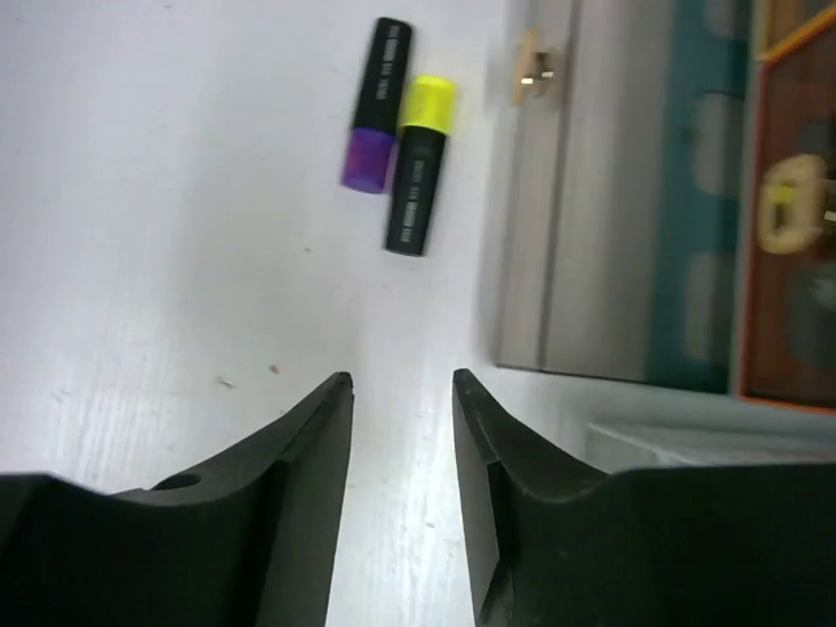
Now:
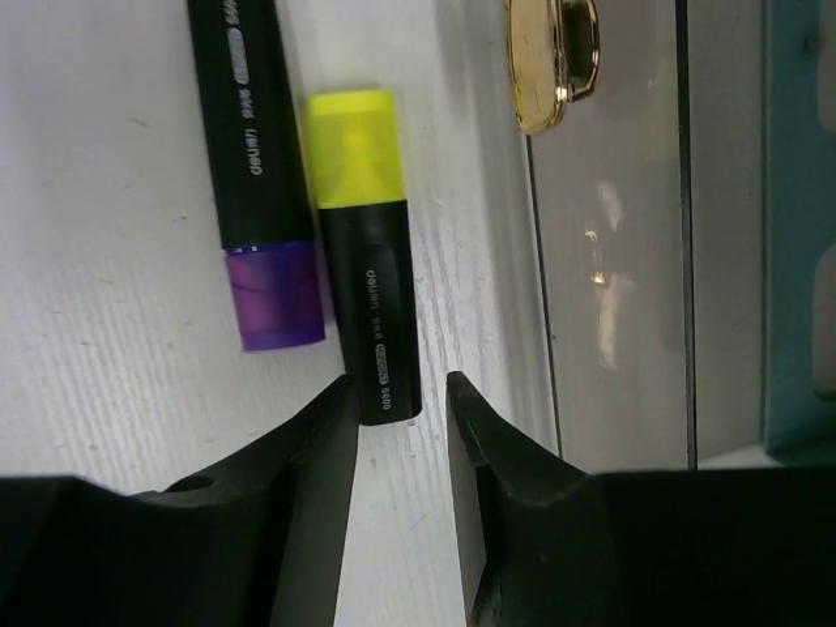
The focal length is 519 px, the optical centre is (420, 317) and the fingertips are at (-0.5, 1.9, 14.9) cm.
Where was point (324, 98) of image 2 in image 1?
[422, 77]
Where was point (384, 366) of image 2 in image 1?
[412, 215]
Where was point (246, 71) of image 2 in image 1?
[392, 56]
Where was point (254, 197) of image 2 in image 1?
[374, 108]
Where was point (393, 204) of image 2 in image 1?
[440, 136]
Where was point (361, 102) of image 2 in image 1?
[439, 82]
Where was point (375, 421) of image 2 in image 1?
[395, 247]
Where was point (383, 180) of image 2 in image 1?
[438, 122]
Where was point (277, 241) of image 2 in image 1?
[378, 130]
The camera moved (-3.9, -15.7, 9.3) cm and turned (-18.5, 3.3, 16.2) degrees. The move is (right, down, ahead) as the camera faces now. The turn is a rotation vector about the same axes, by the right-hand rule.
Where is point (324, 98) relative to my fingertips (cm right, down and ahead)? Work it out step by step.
In image 1: (422, 77)
Lens distortion: small
Without the rotation = (422, 77) rotated by (18.5, -3.3, -16.2) degrees = (277, -155)
Disparity in y = -155 - 98 = -253 px
Pixels from centre = -155 - 317 = -472 px
Depth = (focal length × move down - pixels from centre × move ahead) / disparity = (519 × (-15.7) - (-472) × 9.3) / (-253) = (-8148.3 - (-4389.6)) / (-253) = -3758.7 / (-253) = 14.9 cm
Right of the camera = (x - centre x) × depth / focal length = (324 - 420) × 14.9 / 519 = -2.8 cm
Down from the camera = (y - centre y) × depth / focal length = (98 - 317) × 14.9 / 519 = -6.3 cm
Offset = (right, down, depth) - fingertips = (-2.8, -6.3, 14.9) - (-0.5, 1.9, 14.9) = (-2.3, -8.2, 0.0) cm
Would closing now pinch that exact spot? no
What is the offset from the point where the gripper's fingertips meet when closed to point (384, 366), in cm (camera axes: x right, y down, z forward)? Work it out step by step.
In image 1: (412, 215)
Lens distortion: small
Without the rotation = (412, 215) rotated by (18.5, -3.3, -16.2) degrees = (322, 36)
Disparity in y = 36 - 366 = -330 px
Pixels from centre = 36 - 317 = -281 px
Depth = (focal length × move down - pixels from centre × move ahead) / disparity = (519 × (-15.7) - (-281) × 9.3) / (-330) = (-8148.3 - (-2613.3)) / (-330) = -5535 / (-330) = 16.8 cm
Right of the camera = (x - centre x) × depth / focal length = (384 - 420) × 16.8 / 519 = -1.2 cm
Down from the camera = (y - centre y) × depth / focal length = (366 - 317) × 16.8 / 519 = 1.6 cm
Offset = (right, down, depth) - fingertips = (-1.2, 1.6, 16.8) - (-0.5, 1.9, 14.9) = (-0.7, -0.3, 1.9) cm
Would closing now pinch that exact spot? maybe
